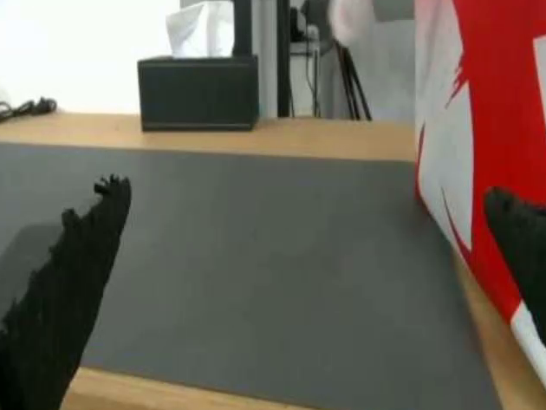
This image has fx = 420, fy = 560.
Compare the depth of pixel (133, 250) and pixel (125, 355); which is closer to the camera? Format: JSON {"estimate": "pixel (125, 355)"}
Compare the depth of pixel (328, 386) and pixel (111, 62); which is closer to the camera? Format: JSON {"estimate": "pixel (328, 386)"}
Compare the depth of pixel (380, 393) and pixel (299, 322); which is closer to the camera? Format: JSON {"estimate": "pixel (380, 393)"}
how far is it pixel (133, 250) to pixel (328, 386)
(Unit: cm) Round it. Format: JSON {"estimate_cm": 21}
Is the camera more than 56 cm away from pixel (116, 373)? Format: JSON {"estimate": false}
Please estimate how far pixel (111, 62) lies from pixel (299, 322). (Unit: cm) Round it. Format: JSON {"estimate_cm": 79}
